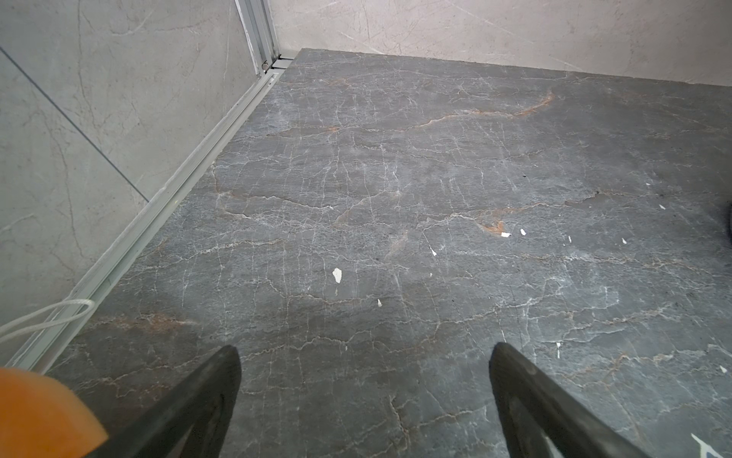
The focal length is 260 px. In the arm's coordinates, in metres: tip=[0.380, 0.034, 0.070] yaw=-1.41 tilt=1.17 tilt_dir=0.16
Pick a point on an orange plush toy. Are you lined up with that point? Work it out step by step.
Orange plush toy: at (62, 426)
Spot straight below the gripper: (367, 392)
Gap right in the picture ≈ -0.103 m
Gap up in the picture ≈ -0.016 m
Picture right, in the arm's axes = (cos(yaw), sin(yaw)) = (cos(-1.41), sin(-1.41)) = (0.160, -0.987)
Picture up, in the arm's axes = (-sin(yaw), cos(yaw)) = (0.987, 0.160)
Move = gap right × picture right + gap up × picture up = -0.103 × (0.160, -0.987) + (-0.016) × (0.987, 0.160) = (-0.032, 0.099) m
Goal = tip + move = (0.380, 0.034) + (-0.032, 0.099) = (0.348, 0.133) m
Distance to move = √((-0.032)² + 0.099²) = 0.104 m
Lined up (within 0.02 m)? 0.104 ≥ 0.02, so no
